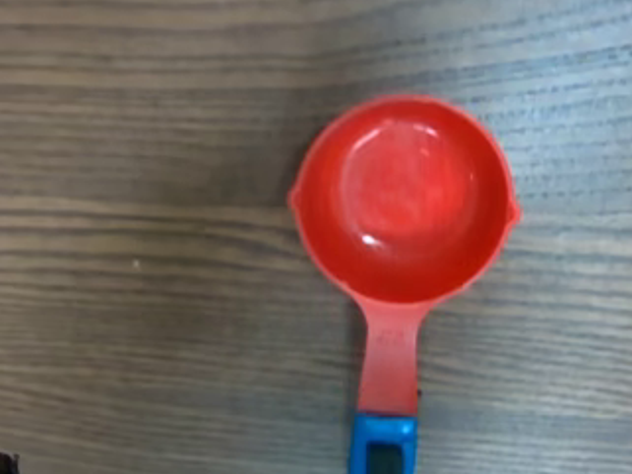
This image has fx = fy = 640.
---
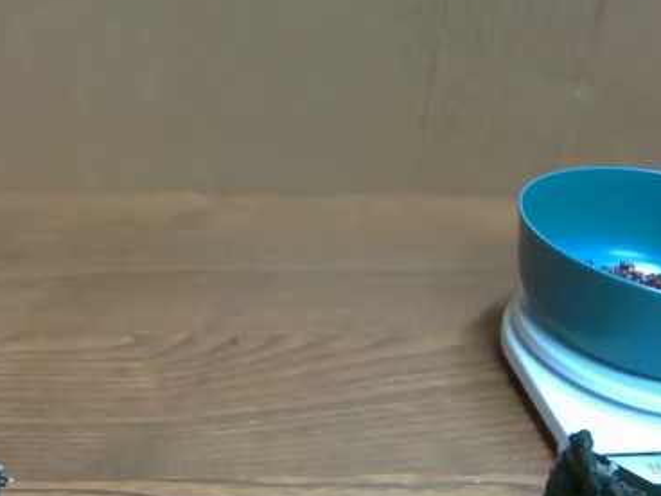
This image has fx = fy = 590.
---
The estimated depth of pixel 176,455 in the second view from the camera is 30.2 centimeters.
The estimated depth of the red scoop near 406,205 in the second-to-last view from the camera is 21.5 centimeters.
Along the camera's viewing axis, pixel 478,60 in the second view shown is 57.9 centimeters out.
